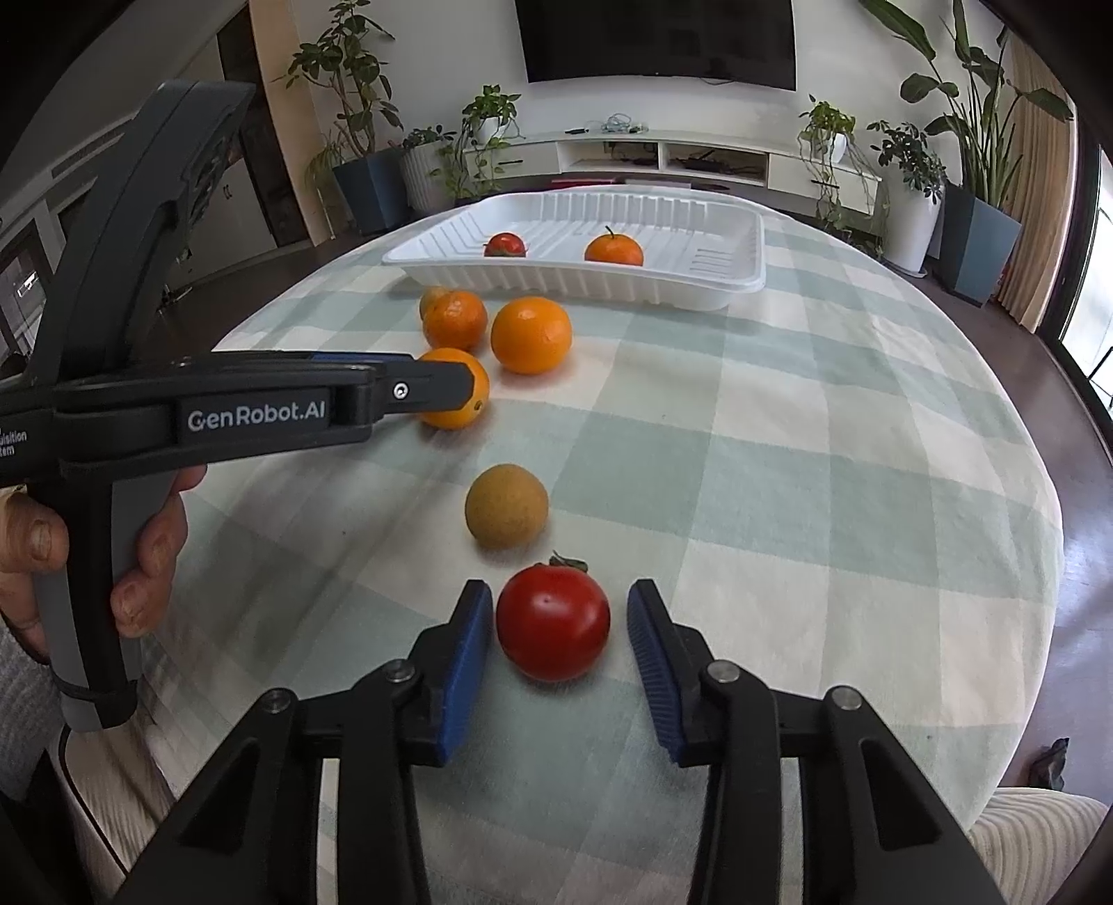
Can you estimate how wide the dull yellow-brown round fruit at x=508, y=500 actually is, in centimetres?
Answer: 2.7 centimetres
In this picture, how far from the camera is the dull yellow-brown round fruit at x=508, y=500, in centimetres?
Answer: 13.3 centimetres
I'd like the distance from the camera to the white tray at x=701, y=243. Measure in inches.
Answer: 12.0 inches
